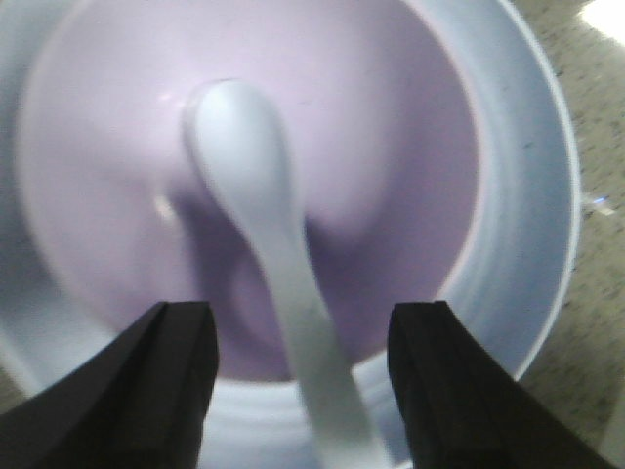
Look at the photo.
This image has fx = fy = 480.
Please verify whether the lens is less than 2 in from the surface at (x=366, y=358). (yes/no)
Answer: No.
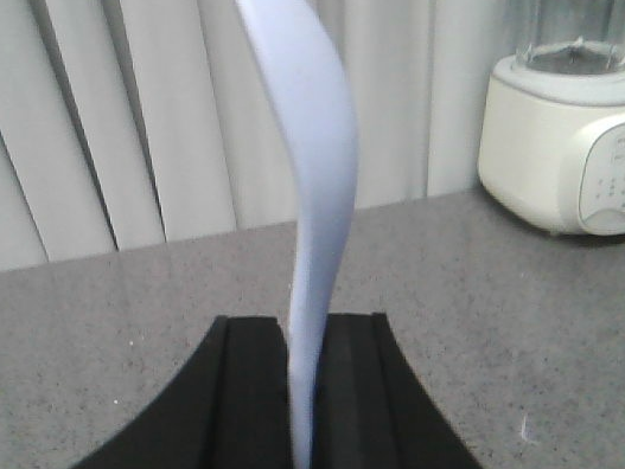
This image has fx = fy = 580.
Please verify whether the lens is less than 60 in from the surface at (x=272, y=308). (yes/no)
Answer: Yes.
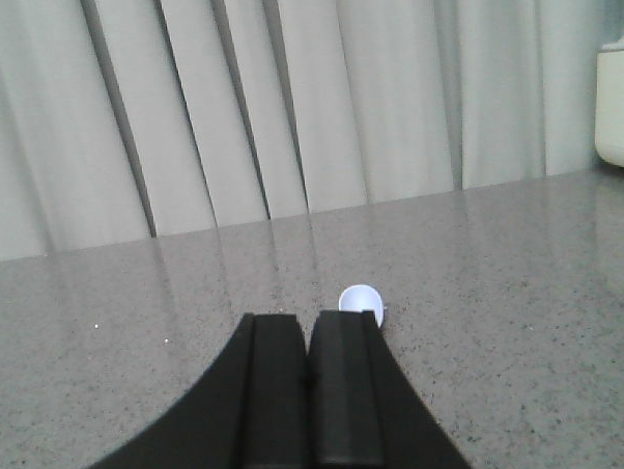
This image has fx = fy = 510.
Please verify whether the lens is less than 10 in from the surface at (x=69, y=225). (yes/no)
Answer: No.
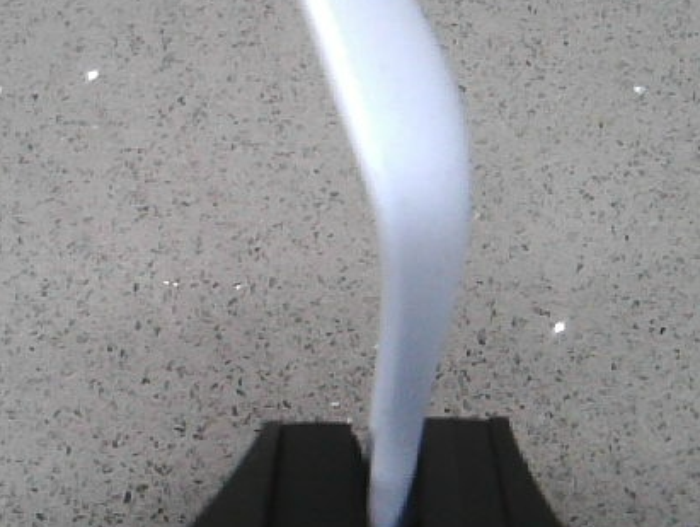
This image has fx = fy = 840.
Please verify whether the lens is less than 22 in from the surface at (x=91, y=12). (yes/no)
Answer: Yes.
